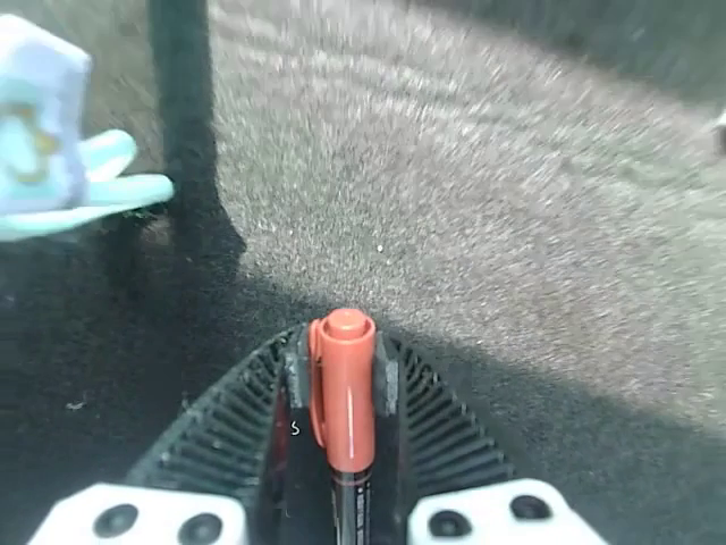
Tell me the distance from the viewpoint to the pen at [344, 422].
around 5.0 inches
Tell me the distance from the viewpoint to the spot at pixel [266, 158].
around 6.1 inches
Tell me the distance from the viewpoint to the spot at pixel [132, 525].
around 2.8 inches
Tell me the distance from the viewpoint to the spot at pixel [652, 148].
around 6.1 inches
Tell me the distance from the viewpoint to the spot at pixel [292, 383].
around 4.6 inches
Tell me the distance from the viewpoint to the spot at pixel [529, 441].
around 7.1 inches
